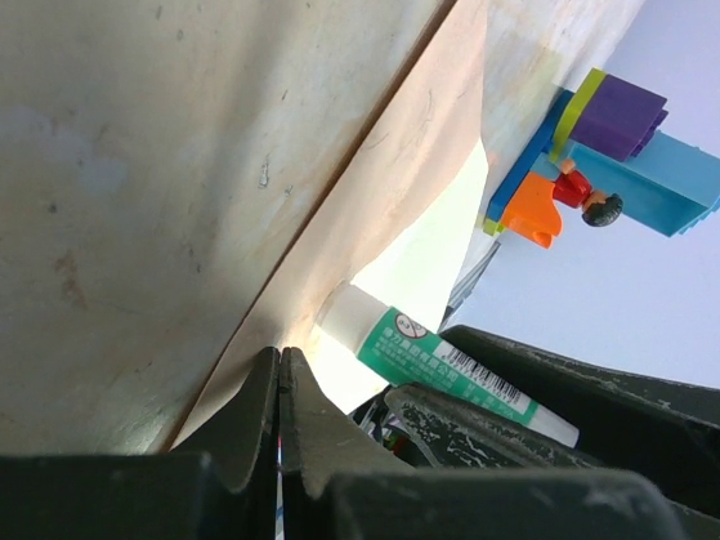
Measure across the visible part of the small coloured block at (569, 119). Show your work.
Real size ≈ 6.0 cm
Opposite edges: (550, 155), (598, 70)
Size in pixels = √((598 - 550)² + (155 - 70)²) = 98 px
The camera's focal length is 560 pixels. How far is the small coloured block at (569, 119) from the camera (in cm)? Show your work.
Distance from the camera = focal length × real size / size in pixels = 560 × 6.0 / 98 = 34.3 cm
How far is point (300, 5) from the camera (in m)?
0.075
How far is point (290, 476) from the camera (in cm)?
7.2
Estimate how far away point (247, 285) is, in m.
0.115
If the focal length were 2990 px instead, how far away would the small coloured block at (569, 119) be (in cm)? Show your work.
Distance from the camera = focal length × real size / size in pixels = 2990 × 6.0 / 98 = 183.1 cm
